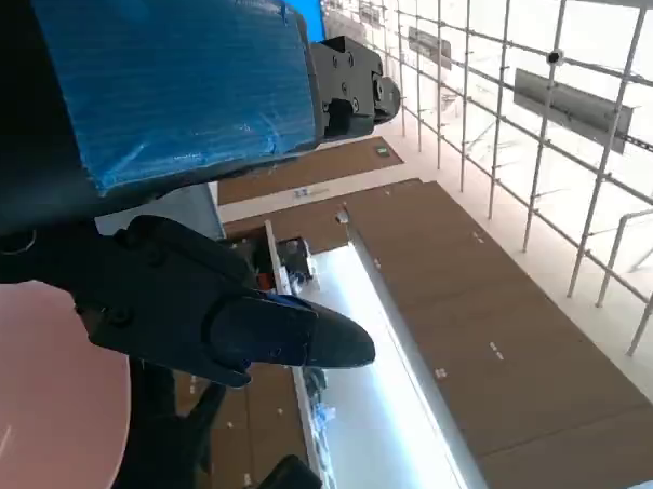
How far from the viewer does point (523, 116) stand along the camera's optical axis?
12.507ft

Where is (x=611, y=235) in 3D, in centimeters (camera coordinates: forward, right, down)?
(320.7, 217.8, -6.6)

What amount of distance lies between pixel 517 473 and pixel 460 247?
1.776 m

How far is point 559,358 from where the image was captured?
2.663 m

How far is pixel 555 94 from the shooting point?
11.267ft

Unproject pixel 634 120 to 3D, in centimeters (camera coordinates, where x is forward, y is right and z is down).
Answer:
(288.8, 212.5, -85.9)

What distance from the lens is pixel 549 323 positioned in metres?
2.873

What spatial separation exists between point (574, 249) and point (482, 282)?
966mm

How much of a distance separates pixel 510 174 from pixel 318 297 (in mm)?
2259

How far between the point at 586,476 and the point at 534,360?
27.41 inches

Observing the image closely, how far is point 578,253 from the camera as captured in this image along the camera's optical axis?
3406mm

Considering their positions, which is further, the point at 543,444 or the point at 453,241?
the point at 453,241

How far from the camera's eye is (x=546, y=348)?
272.4cm

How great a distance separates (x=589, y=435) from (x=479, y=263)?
1410mm

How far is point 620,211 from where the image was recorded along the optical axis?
10.195ft

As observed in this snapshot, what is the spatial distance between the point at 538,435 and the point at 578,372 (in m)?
0.530

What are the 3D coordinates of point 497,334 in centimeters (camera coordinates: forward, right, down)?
(284.1, 115.2, 60.4)

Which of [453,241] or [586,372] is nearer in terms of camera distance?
[586,372]

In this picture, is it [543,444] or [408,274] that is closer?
[543,444]

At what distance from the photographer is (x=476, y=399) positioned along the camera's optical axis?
8.216 feet

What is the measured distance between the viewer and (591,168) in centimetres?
321.8
